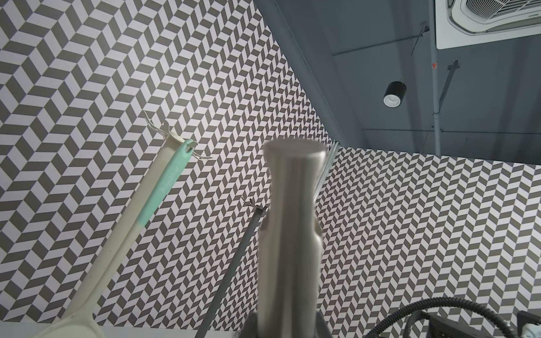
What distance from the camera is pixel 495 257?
2.041 feet

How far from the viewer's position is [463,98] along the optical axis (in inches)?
89.69

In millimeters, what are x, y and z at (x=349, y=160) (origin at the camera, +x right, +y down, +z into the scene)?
(385, -33, 1070)

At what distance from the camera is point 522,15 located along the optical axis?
92.2 centimetres

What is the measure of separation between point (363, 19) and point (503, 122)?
1727mm

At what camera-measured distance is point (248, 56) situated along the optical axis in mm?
735

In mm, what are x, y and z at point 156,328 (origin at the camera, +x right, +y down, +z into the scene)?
(-324, 424, 588)

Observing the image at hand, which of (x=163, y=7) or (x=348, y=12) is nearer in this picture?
(x=163, y=7)

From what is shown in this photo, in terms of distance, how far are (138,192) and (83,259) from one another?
36.8cm

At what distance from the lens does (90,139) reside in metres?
0.47

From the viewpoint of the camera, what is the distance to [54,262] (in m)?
0.45

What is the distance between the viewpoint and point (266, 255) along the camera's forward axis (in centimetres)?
6.2

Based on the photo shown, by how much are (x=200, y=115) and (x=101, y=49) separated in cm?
23.5

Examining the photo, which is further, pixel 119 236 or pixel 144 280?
pixel 144 280

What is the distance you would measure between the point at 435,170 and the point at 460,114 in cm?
220.0

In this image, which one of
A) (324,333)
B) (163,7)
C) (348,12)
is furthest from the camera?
(348,12)

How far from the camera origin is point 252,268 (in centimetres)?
87.2

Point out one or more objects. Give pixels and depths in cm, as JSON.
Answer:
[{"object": "steel utensil", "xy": [292, 219], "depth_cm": 5.8}, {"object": "mint handle", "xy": [158, 192], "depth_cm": 27.3}]
